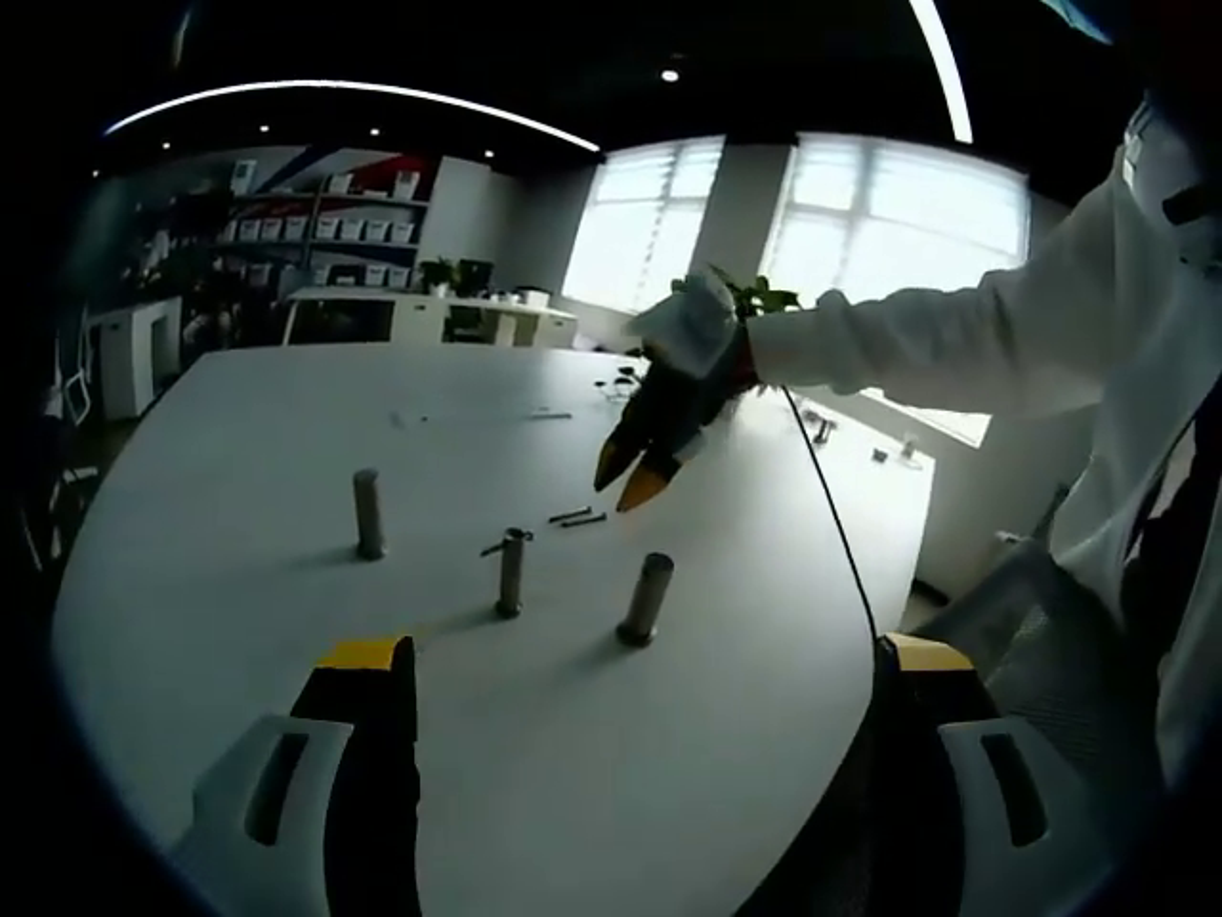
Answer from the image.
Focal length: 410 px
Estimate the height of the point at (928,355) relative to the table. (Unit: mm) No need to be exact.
247 mm
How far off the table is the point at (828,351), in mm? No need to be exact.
217 mm
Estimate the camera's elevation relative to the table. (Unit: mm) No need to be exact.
204 mm
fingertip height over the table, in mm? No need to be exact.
109 mm
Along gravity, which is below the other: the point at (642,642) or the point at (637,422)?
the point at (642,642)
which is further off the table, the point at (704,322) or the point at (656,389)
the point at (704,322)
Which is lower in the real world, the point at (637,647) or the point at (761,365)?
the point at (637,647)
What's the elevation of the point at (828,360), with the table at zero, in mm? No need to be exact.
210 mm
